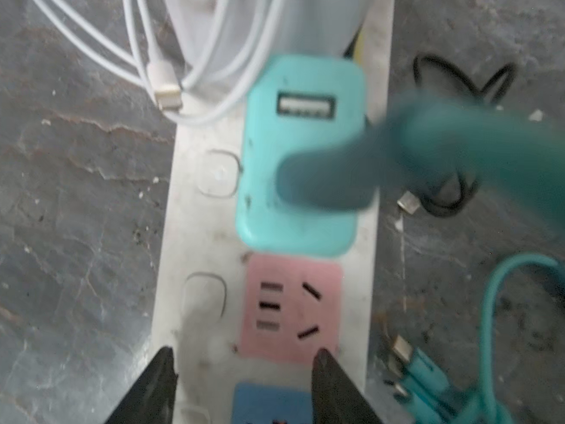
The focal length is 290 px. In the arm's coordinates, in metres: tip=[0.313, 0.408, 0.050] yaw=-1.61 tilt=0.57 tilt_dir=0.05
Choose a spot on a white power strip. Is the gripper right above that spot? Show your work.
White power strip: at (201, 282)
Where the gripper would land: (242, 351)
Error right in the image ≈ -0.015 m
Error up in the image ≈ 0.021 m
Image right, in the arm's axes = (cos(yaw), sin(yaw)) = (cos(-1.61), sin(-1.61)) = (-0.039, -0.999)
Image up, in the arm's axes = (-sin(yaw), cos(yaw)) = (0.999, -0.039)
Move = error right * image right + error up * image up = -0.015 * (-0.039, -0.999) + 0.021 * (0.999, -0.039) = (0.022, 0.014) m
Target = tip + move = (0.313, 0.408) + (0.022, 0.014) = (0.335, 0.422) m
Length of the move = sqrt(0.022^2 + 0.014^2) = 0.026 m
Lined up (within 0.02 m)? 0.026 >= 0.02, so no
